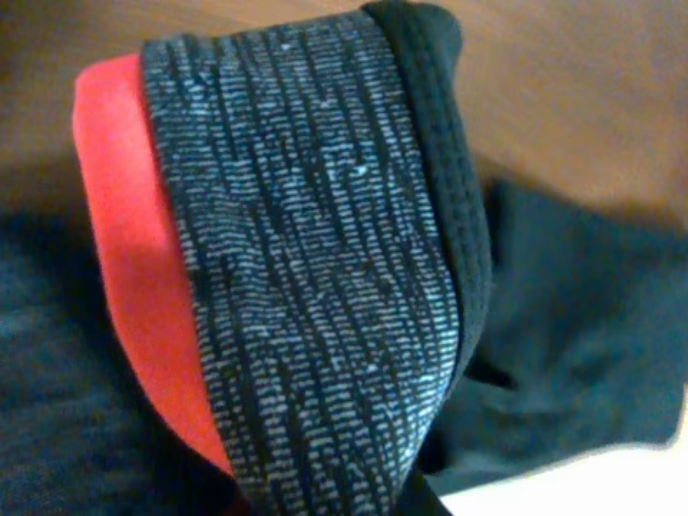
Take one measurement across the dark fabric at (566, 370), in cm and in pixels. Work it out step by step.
Physical span ≈ 17.5 cm
Endpoints: (538, 466), (611, 221)
Apparent span = √((611 - 538)² + (466 - 221)²) = 256 px
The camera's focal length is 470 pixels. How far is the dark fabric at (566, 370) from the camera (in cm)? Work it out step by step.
Distance = focal length · physical span / apparent span = 470 · 17.5 / 256 = 32.1 cm
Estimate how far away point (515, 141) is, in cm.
26.7
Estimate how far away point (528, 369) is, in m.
0.30
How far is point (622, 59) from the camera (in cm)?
28.8
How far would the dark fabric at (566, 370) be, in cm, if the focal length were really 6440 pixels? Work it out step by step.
Distance = focal length · physical span / apparent span = 6440 · 17.5 / 256 = 440.2 cm
